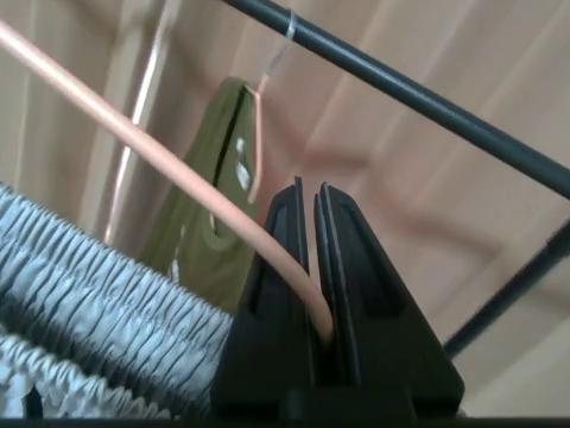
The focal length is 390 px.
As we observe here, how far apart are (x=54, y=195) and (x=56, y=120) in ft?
0.538

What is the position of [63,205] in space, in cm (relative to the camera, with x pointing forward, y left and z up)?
(73.4, 42.5, 1.7)

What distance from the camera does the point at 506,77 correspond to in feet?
1.328

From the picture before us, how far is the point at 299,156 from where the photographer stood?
0.511 m

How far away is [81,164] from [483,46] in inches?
24.47

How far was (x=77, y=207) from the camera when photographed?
0.723 m

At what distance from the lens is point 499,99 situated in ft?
1.362

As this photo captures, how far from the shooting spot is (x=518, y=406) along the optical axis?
0.619 meters

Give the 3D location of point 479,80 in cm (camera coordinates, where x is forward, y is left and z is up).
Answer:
(41.2, -20.9, 14.4)

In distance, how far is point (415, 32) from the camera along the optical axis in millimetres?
402

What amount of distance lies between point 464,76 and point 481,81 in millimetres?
18

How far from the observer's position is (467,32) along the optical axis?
0.396 meters

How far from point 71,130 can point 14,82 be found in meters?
0.126

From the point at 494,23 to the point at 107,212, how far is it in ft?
2.125

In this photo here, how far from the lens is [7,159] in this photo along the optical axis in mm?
720

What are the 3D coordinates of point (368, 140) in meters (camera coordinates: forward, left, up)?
(0.478, -0.104, 0.090)

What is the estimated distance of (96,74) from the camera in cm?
55.3

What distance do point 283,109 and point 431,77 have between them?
176 millimetres
